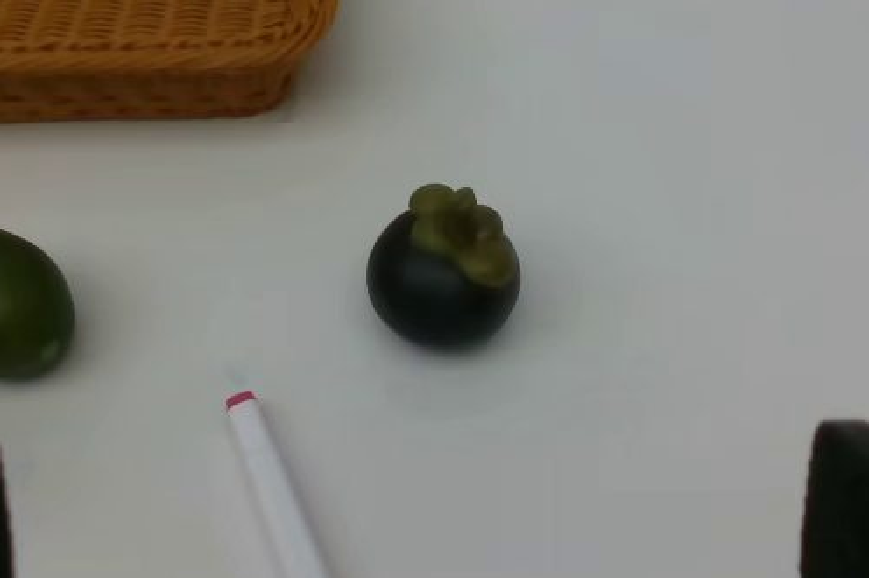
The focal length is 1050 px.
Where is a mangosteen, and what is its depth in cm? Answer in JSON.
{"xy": [442, 267], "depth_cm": 40.3}
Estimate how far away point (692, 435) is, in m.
0.406
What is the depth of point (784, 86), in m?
0.529
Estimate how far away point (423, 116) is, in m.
0.531
